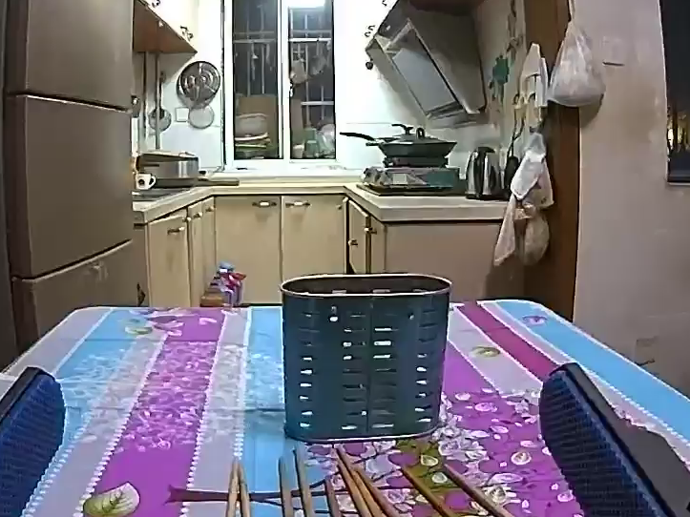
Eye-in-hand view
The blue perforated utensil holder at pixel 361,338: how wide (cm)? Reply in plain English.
roughly 14.1 centimetres
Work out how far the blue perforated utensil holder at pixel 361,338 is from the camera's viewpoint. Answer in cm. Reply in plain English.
I'd say 48.8 centimetres.
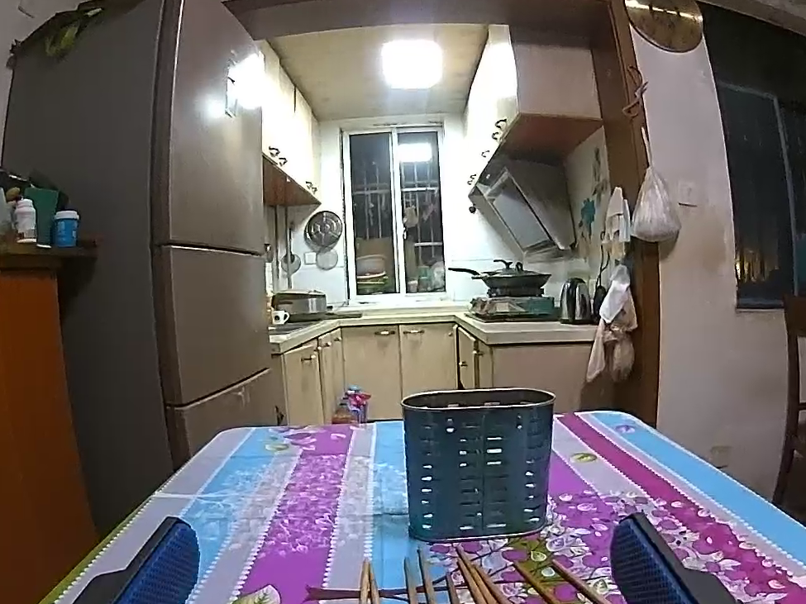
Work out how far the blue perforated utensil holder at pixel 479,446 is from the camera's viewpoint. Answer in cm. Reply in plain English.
I'd say 47.5 centimetres.
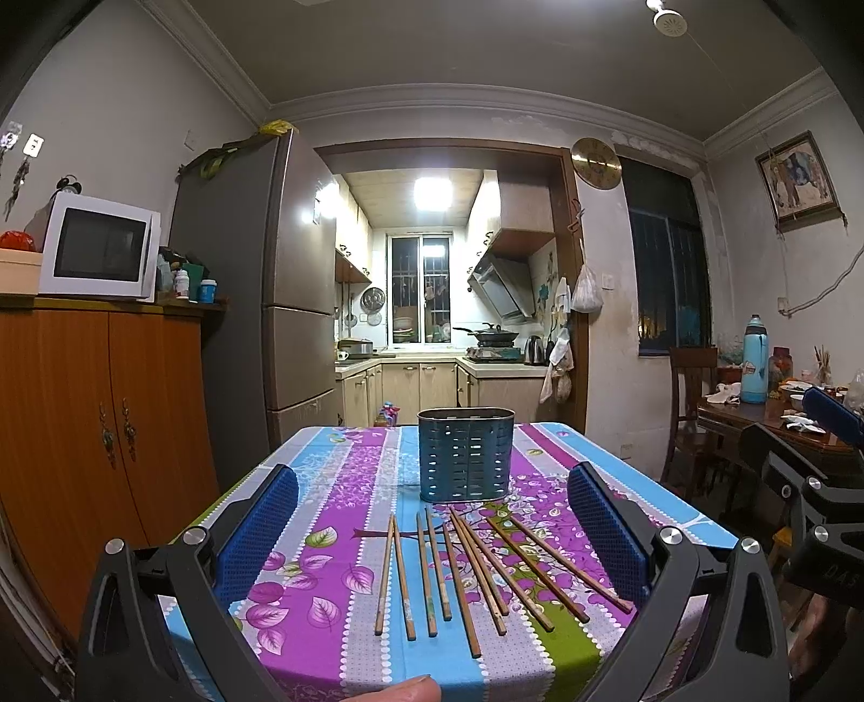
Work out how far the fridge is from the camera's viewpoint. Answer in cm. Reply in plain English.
I'd say 97.6 centimetres.
